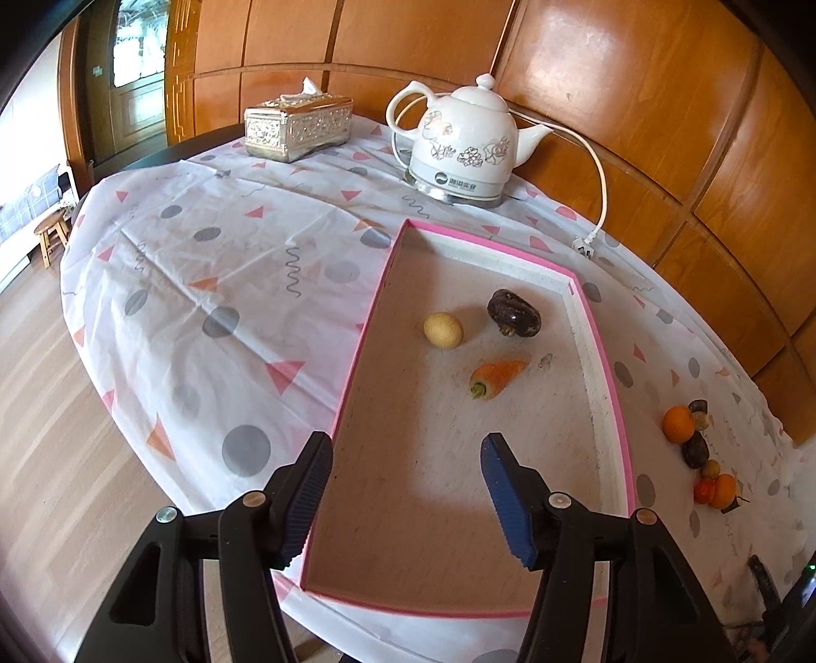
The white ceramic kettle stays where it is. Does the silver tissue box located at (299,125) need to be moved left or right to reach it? right
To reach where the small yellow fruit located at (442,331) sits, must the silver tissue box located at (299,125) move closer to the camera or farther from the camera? closer
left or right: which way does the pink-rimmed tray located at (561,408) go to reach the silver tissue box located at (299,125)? left
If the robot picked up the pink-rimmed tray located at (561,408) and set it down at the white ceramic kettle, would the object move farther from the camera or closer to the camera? farther
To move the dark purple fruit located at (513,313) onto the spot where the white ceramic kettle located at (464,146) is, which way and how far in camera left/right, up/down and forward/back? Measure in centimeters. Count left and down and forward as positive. (0.6, -23.1, 10.3)
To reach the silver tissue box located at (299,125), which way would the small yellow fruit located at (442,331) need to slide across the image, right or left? left
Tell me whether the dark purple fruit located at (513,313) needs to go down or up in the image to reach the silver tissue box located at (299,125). up
